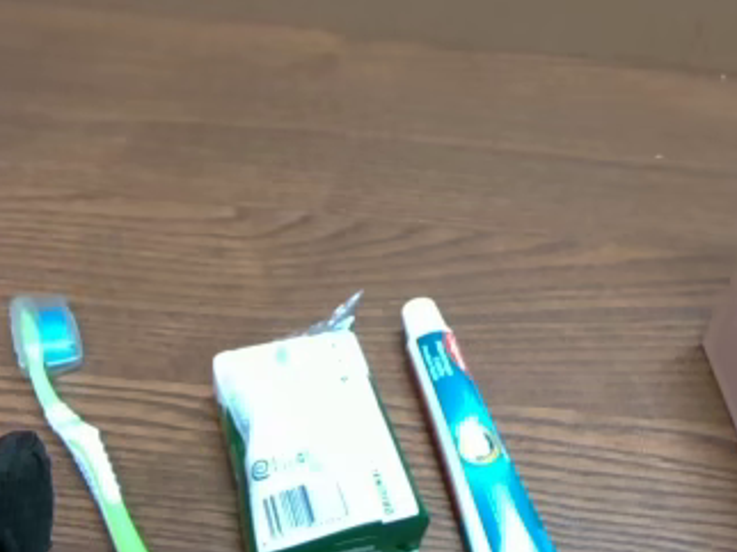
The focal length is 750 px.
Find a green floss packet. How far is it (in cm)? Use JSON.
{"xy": [312, 463], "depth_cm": 24.3}
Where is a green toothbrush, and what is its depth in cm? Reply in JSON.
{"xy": [88, 459], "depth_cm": 26.1}
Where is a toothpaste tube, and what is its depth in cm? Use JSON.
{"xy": [477, 459], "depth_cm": 26.6}
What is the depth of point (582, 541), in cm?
26.3
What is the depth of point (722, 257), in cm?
41.0
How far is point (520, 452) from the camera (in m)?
0.292
